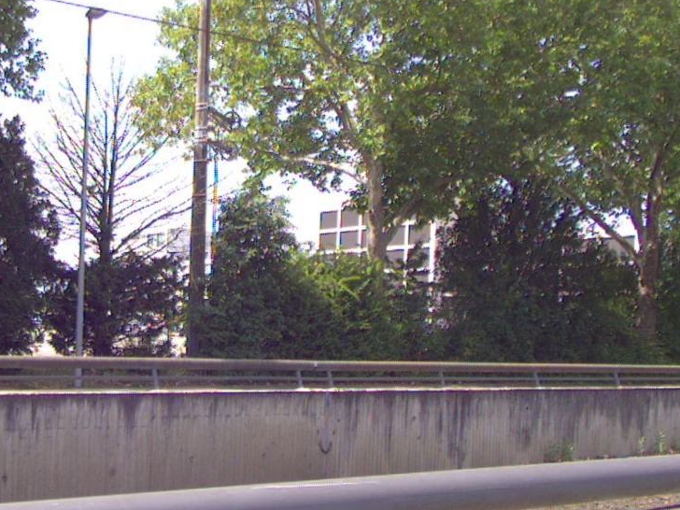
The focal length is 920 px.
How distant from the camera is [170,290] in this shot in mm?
23869

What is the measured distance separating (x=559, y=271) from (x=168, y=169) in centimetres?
1546

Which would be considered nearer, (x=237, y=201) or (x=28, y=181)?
(x=28, y=181)

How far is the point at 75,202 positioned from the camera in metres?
25.3

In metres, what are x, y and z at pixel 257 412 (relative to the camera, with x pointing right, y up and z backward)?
(-1.10, -2.02, -12.34)

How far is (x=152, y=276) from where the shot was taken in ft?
77.3

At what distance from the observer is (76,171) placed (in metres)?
23.2

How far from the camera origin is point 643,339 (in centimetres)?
3937

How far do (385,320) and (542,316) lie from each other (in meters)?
8.65

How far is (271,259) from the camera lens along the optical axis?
83.5 ft

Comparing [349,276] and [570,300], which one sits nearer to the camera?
[349,276]

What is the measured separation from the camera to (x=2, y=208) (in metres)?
20.8

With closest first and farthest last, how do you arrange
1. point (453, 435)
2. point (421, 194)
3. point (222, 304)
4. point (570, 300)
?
point (453, 435) < point (222, 304) < point (421, 194) < point (570, 300)

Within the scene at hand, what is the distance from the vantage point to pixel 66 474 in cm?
1026

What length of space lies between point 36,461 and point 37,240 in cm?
1202

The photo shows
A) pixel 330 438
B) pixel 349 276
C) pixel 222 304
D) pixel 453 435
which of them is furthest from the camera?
pixel 349 276

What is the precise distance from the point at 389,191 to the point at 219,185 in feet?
29.0

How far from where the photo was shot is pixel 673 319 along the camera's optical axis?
40612 mm

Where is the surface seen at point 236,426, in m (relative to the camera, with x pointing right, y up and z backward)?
(-1.34, -2.17, -12.10)

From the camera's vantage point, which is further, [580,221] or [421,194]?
[580,221]

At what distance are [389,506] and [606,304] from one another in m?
28.4

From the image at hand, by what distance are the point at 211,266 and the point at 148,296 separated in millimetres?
2489

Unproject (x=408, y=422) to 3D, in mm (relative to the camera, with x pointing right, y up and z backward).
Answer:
(1000, -2443, -14370)
